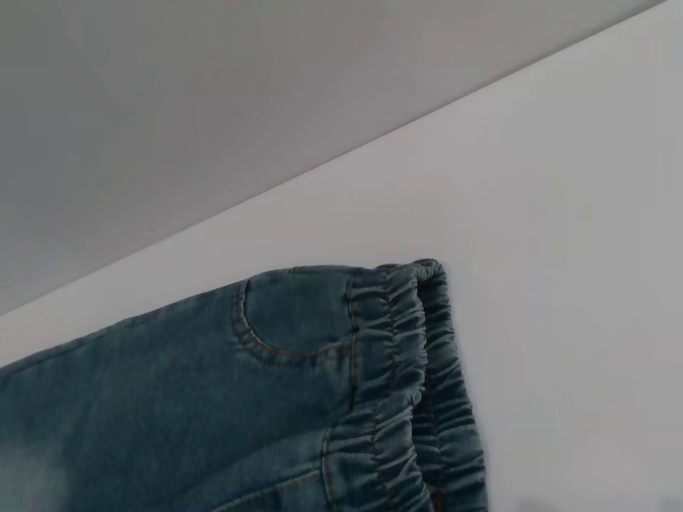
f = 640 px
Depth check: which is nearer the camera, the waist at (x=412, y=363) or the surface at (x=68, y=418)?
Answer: The waist at (x=412, y=363).
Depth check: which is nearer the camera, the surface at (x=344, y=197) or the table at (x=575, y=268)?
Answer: The table at (x=575, y=268).
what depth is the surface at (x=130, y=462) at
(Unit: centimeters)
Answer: 44.5 centimeters.
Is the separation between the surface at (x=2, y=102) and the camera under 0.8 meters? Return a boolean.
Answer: True
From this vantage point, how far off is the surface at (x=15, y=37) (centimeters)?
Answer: 36.7 centimeters.
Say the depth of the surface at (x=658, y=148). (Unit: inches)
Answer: 15.4 inches.
